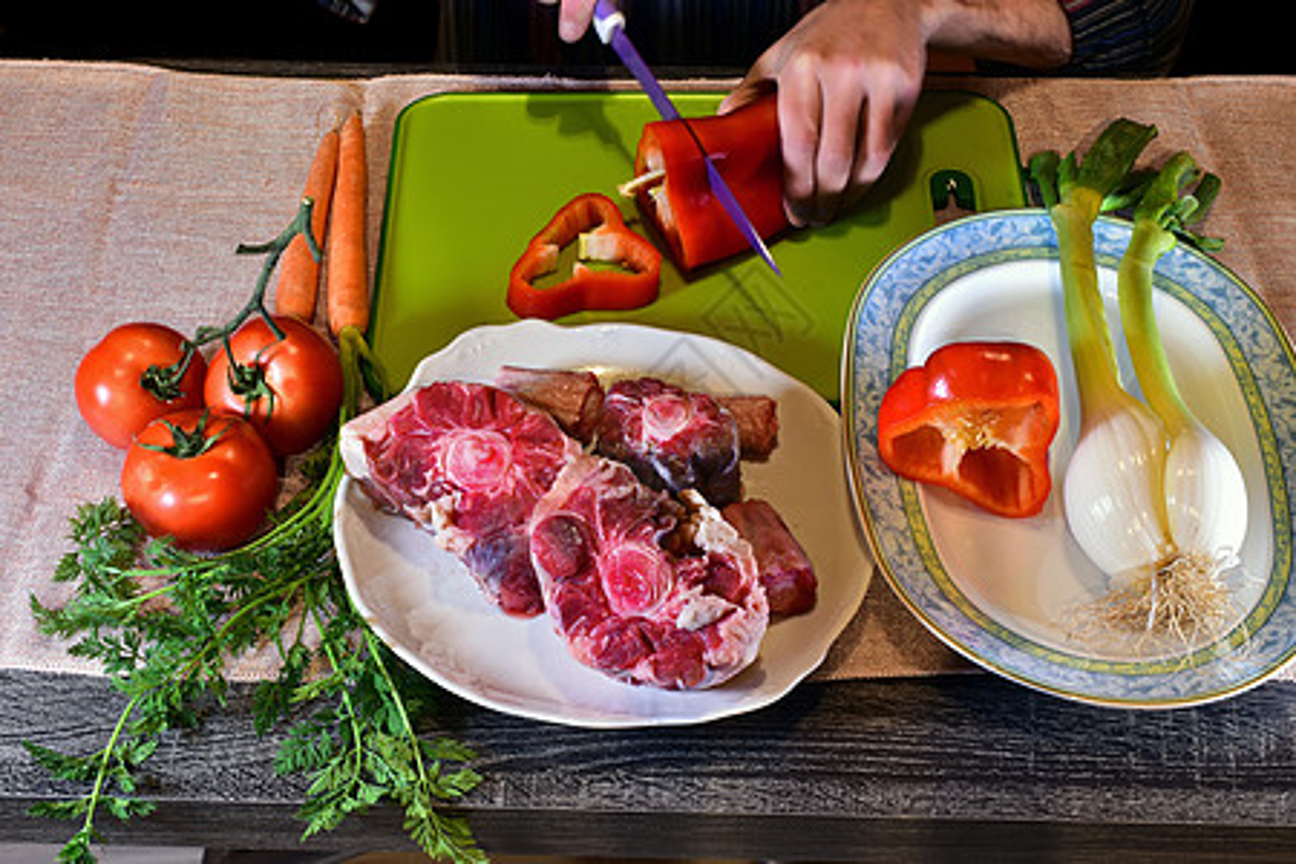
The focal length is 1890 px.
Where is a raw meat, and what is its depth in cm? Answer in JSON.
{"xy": [646, 580], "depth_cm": 89.5}
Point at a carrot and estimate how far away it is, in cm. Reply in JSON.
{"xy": [349, 234], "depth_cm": 111.0}
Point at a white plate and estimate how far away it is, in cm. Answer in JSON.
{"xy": [531, 649], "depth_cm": 93.3}
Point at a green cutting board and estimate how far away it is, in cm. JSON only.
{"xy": [591, 151], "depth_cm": 116.9}
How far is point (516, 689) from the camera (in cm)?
92.0
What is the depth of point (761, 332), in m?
1.095
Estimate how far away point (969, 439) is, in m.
0.974
